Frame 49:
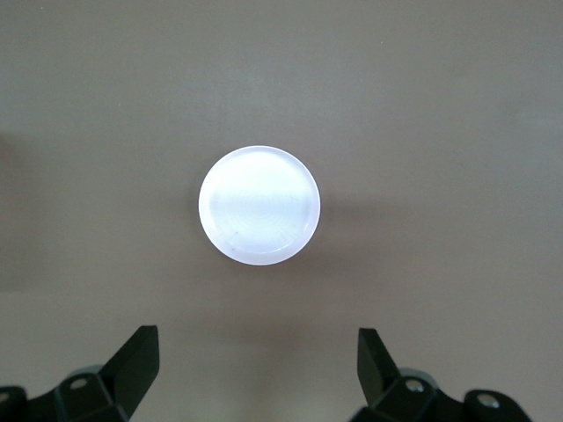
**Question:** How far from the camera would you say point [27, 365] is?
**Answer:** 577 millimeters

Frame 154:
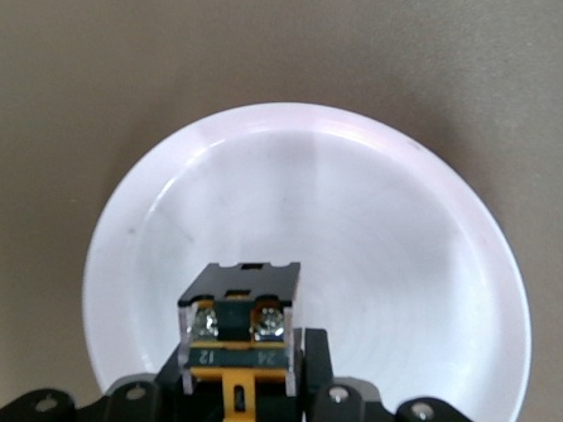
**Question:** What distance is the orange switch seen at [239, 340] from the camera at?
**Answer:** 123 millimeters

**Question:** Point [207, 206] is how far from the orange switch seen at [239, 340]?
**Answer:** 93 millimeters

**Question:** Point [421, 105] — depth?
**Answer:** 187 millimeters

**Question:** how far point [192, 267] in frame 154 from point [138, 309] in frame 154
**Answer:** 33 millimeters

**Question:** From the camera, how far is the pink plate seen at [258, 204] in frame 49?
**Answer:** 527 millimeters

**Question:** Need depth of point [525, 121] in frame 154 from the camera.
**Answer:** 179 millimeters

